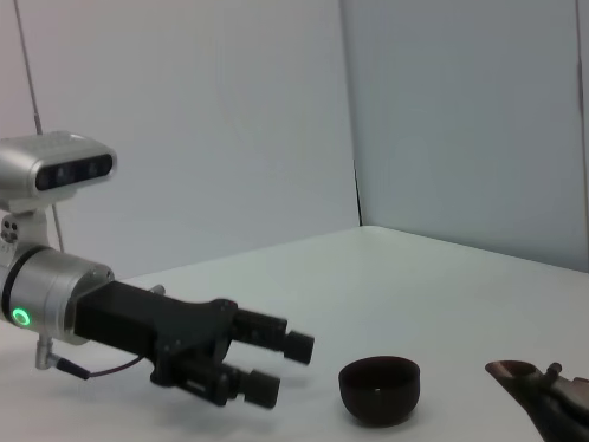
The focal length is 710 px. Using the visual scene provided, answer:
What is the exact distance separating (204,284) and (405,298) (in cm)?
24.9

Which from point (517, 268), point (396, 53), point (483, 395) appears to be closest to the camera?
point (483, 395)

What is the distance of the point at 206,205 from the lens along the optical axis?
3.005ft

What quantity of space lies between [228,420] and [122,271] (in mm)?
446

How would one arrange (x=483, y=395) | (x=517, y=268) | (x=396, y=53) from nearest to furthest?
(x=483, y=395) < (x=517, y=268) < (x=396, y=53)

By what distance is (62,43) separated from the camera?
2.669 ft

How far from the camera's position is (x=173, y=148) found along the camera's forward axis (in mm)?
886

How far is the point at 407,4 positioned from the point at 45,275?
0.563 metres

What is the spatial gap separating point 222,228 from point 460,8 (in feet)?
1.301

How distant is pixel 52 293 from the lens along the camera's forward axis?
460mm

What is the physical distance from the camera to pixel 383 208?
98.7 cm

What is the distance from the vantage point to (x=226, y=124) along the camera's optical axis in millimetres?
913

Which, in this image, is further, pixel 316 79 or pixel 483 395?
pixel 316 79

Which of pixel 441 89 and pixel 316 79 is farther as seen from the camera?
pixel 316 79

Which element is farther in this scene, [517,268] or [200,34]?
[200,34]

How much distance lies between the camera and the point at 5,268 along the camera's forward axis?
47.1 cm

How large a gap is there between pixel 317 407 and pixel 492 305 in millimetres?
227

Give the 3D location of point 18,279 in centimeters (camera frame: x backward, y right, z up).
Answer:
(-46.8, -17.5, -3.7)

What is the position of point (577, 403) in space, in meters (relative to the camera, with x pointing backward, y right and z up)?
(-0.259, 0.103, -0.067)

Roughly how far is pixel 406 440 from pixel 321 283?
35.5cm

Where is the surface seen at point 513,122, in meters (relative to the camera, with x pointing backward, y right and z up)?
(-0.741, 0.230, 0.104)

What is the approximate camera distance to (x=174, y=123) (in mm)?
883

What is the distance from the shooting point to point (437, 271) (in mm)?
753
